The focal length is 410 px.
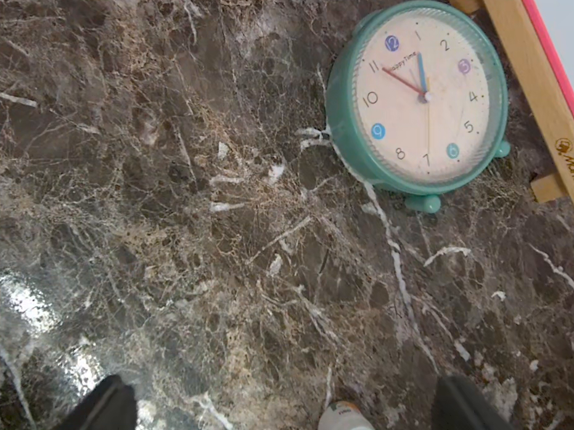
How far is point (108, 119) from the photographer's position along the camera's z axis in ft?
0.85

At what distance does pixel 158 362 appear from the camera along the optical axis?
0.28m

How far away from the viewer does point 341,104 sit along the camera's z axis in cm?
26.5

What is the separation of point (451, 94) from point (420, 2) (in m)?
0.06

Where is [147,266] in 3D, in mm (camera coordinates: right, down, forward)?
(-90, 29, 271)

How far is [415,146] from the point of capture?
279mm

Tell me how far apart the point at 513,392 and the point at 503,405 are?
0.040 feet

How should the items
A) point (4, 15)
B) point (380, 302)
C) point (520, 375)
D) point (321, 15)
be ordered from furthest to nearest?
point (520, 375)
point (380, 302)
point (321, 15)
point (4, 15)

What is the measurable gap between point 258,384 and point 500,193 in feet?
0.75

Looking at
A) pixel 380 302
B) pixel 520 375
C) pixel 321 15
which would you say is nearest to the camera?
pixel 321 15

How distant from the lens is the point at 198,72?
10.64 inches

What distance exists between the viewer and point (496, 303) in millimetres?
336

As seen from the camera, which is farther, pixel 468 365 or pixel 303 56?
pixel 468 365

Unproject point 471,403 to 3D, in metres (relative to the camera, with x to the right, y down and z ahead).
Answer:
(0.038, 0.036, 0.091)

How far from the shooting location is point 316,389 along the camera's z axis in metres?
0.30

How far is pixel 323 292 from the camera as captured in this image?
30.1cm

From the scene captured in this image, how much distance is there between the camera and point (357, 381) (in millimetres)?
311

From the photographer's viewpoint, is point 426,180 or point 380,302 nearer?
point 426,180

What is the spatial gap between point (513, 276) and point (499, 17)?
18.8 cm

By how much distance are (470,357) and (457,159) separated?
0.480 ft

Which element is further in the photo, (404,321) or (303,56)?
(404,321)

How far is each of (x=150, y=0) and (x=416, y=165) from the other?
20.6cm

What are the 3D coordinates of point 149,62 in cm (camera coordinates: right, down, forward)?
(-9.1, -9.5, 26.2)
